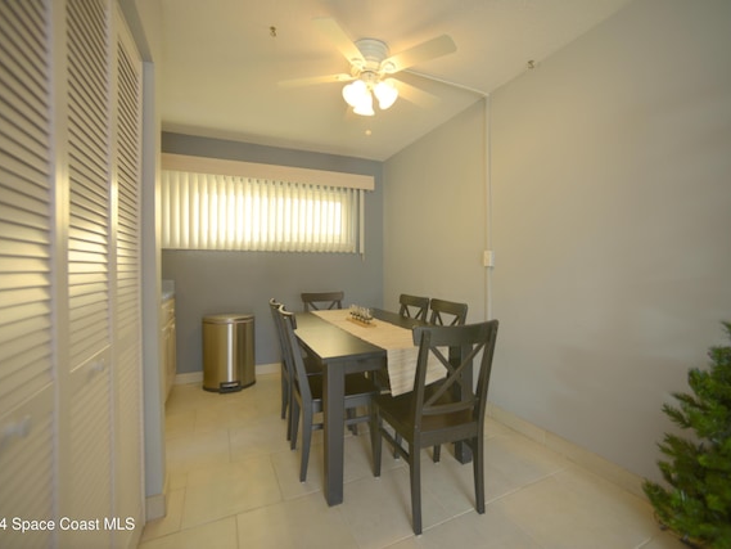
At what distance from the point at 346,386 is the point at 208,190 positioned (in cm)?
265

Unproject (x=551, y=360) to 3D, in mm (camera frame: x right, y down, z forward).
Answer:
(1254, 579, 2087)

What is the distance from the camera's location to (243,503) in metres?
1.62

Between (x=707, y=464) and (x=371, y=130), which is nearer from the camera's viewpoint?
(x=707, y=464)

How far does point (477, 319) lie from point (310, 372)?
4.74 ft

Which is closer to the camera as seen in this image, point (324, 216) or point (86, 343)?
point (86, 343)

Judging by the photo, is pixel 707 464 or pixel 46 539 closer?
pixel 46 539

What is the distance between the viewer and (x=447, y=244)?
3.02 m

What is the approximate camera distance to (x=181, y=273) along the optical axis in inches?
131

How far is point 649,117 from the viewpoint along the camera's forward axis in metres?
1.59

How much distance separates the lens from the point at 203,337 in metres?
3.11

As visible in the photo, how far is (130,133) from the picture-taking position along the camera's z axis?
129 centimetres

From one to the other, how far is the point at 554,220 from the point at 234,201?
10.0 ft

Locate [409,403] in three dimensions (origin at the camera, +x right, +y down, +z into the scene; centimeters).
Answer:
(23, 68, 165)

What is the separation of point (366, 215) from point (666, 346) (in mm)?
3182

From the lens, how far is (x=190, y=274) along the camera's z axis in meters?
3.36

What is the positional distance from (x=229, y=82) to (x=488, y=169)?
213 cm

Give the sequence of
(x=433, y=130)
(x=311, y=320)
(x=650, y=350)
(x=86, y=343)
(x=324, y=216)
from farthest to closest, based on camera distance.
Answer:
(x=324, y=216)
(x=433, y=130)
(x=311, y=320)
(x=650, y=350)
(x=86, y=343)

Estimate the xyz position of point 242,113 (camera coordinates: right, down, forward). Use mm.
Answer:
(-1124, -1468, 2894)

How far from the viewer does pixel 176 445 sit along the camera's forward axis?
2.15 m

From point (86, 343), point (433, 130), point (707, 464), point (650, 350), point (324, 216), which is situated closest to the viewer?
point (86, 343)

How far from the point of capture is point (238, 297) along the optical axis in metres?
3.53

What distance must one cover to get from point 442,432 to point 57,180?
5.26 feet
